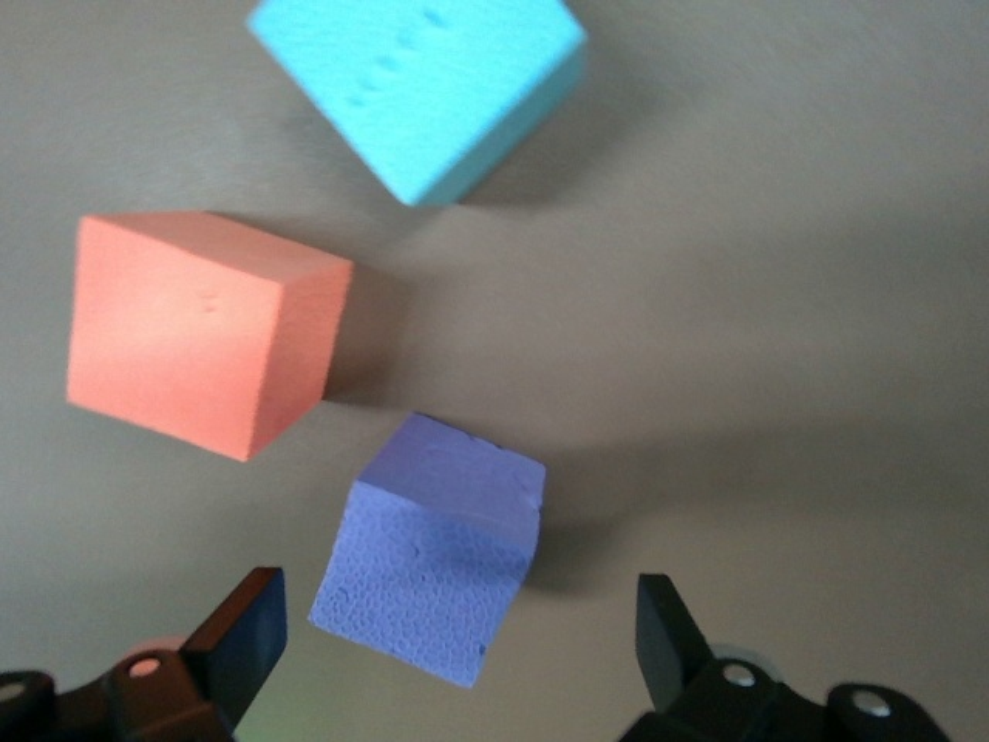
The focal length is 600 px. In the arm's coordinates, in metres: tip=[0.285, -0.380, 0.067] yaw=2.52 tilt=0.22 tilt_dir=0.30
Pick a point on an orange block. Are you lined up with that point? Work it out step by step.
Orange block: pixel (201, 333)
Going straight down, the gripper lands at: (474, 563)
Gap right in the picture ≈ -0.077 m
Gap up in the picture ≈ 0.073 m
Picture right, in the arm's axes = (cos(yaw), sin(yaw)) = (cos(2.52), sin(2.52)) = (-0.813, 0.582)
Picture up, in the arm's axes = (-sin(yaw), cos(yaw)) = (-0.582, -0.813)
Move = gap right * picture right + gap up * picture up = -0.077 * (-0.813, 0.582) + 0.073 * (-0.582, -0.813) = (0.020, -0.104) m
New position = tip + move = (0.285, -0.380) + (0.020, -0.104) = (0.305, -0.484) m
Length of the move = sqrt(0.020^2 + (-0.104)^2) = 0.106 m
Lined up (within 0.02 m)? 0.106 >= 0.02, so no
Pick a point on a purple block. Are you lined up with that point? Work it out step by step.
Purple block: pixel (431, 549)
Going straight down, the gripper lands at: (474, 563)
Gap right in the picture ≈ -0.013 m
Gap up in the picture ≈ 0.004 m
Picture right, in the arm's axes = (cos(yaw), sin(yaw)) = (cos(2.52), sin(2.52)) = (-0.813, 0.582)
Picture up, in the arm's axes = (-sin(yaw), cos(yaw)) = (-0.582, -0.813)
Move = gap right * picture right + gap up * picture up = -0.013 * (-0.813, 0.582) + 0.004 * (-0.582, -0.813) = (0.008, -0.011) m
New position = tip + move = (0.285, -0.380) + (0.008, -0.011) = (0.293, -0.391) m
Length of the move = sqrt(0.008^2 + (-0.011)^2) = 0.014 m
Lined up (within 0.02 m)? 0.014 < 0.02, so yes
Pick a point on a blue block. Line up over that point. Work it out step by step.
Blue block: pixel (419, 87)
Going straight down, the gripper lands at: (474, 563)
Gap right in the picture ≈ -0.008 m
Gap up in the picture ≈ 0.133 m
Picture right, in the arm's axes = (cos(yaw), sin(yaw)) = (cos(2.52), sin(2.52)) = (-0.813, 0.582)
Picture up, in the arm's axes = (-sin(yaw), cos(yaw)) = (-0.582, -0.813)
Move = gap right * picture right + gap up * picture up = -0.008 * (-0.813, 0.582) + 0.133 * (-0.582, -0.813) = (-0.071, -0.113) m
New position = tip + move = (0.285, -0.380) + (-0.071, -0.113) = (0.214, -0.493) m
Length of the move = sqrt((-0.071)^2 + (-0.113)^2) = 0.133 m
Lined up already (within 0.02 m)? 0.133 >= 0.02, so no
